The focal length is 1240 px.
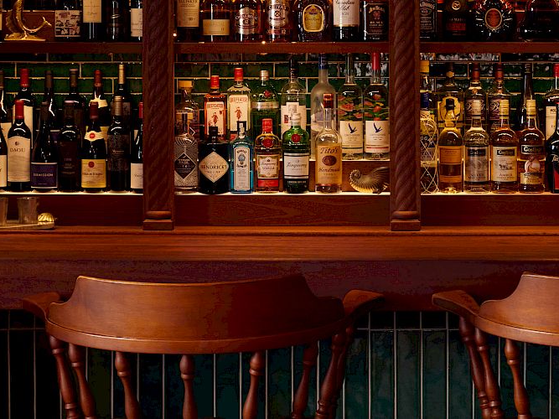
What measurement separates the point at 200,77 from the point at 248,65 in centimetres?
16

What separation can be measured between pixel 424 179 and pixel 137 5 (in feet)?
3.15

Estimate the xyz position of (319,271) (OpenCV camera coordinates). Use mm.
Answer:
(73, 112, 2235)

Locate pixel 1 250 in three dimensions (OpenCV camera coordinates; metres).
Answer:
(-0.53, 0.08, 2.43)

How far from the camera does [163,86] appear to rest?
3428mm

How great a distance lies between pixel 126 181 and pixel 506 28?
1208mm

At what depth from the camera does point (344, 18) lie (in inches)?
138

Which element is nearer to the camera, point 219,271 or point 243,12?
point 219,271

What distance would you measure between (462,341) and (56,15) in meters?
1.80

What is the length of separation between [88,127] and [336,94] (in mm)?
735

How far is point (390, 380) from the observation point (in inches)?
104

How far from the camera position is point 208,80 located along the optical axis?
3.76m

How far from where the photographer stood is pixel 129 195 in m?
3.64

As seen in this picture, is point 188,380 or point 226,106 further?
point 226,106

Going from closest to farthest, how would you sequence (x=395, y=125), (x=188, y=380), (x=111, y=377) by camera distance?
(x=188, y=380), (x=111, y=377), (x=395, y=125)

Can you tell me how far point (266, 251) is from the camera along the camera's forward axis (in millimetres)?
2384

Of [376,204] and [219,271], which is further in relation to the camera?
[376,204]

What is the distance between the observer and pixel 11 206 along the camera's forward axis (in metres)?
3.68

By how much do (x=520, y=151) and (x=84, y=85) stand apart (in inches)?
52.3

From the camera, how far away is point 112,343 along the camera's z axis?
199 cm

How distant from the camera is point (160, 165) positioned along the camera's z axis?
346cm

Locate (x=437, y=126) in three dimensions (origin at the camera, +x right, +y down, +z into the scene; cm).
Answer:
(46, -24, 361)

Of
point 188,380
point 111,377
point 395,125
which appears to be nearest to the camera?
point 188,380
